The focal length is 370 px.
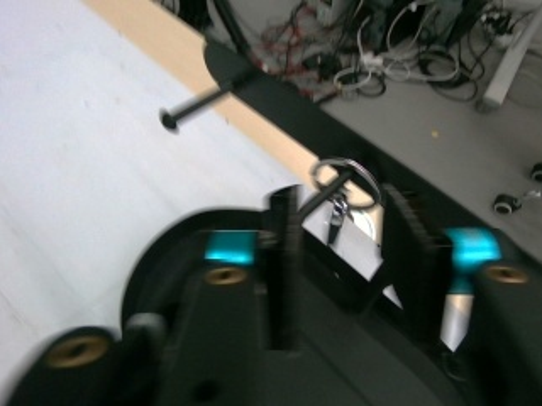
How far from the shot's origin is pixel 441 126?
133.7 centimetres

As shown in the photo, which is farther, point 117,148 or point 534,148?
point 534,148

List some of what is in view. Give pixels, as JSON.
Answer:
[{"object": "metal key ring", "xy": [344, 183]}]

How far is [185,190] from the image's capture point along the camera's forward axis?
0.351 meters

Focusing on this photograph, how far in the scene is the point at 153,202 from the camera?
34.4cm

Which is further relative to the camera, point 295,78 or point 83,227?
point 295,78

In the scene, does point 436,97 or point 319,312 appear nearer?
point 319,312

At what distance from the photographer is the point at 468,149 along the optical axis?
1.284 metres

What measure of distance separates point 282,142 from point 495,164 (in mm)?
1178

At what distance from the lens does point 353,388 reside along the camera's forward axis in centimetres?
26.4

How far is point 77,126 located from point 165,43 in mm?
154

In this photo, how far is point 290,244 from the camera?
0.078 metres

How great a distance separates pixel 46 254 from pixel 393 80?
4.686ft

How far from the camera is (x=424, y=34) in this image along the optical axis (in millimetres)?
1437

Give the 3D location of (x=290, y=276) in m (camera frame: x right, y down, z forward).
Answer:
(0.004, 0.015, 0.076)

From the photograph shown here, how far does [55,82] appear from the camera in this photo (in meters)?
0.419

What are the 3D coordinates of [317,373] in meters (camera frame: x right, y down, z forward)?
(0.035, 0.126, 0.270)

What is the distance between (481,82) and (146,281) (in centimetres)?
163.1
